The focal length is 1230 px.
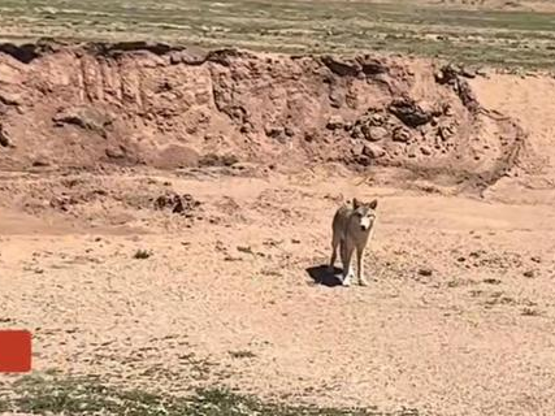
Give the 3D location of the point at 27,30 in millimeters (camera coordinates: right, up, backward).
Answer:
(-7633, 5430, -37453)

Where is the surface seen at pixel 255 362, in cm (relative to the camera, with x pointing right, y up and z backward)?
(-26, -181, -1449)

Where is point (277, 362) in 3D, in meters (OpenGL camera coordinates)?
(0.00, -1.82, -14.53)

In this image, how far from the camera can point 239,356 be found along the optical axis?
14650 millimetres

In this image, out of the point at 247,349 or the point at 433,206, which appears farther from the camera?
the point at 433,206

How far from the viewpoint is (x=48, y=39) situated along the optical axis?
30.8m

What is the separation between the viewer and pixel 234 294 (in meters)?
17.8

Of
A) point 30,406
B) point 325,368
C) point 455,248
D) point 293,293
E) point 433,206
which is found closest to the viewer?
point 30,406

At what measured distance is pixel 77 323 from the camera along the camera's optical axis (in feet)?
51.9

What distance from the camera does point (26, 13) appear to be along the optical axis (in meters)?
43.4

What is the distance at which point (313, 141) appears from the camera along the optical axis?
28914 millimetres

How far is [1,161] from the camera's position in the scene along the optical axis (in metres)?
26.7

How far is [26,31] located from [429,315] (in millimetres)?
23179

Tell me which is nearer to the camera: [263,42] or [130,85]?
[130,85]

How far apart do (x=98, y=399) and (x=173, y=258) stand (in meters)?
7.48

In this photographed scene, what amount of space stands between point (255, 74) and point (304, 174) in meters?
3.25

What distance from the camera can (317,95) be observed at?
29.6 m

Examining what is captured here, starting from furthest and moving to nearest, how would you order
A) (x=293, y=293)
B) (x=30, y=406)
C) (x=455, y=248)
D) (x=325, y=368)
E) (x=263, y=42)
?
(x=263, y=42), (x=455, y=248), (x=293, y=293), (x=325, y=368), (x=30, y=406)

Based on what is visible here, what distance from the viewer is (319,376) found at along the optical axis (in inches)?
553

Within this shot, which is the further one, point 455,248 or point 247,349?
point 455,248

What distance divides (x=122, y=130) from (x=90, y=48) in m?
2.45

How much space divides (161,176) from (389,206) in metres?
4.92

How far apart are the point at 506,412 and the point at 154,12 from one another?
3750 cm
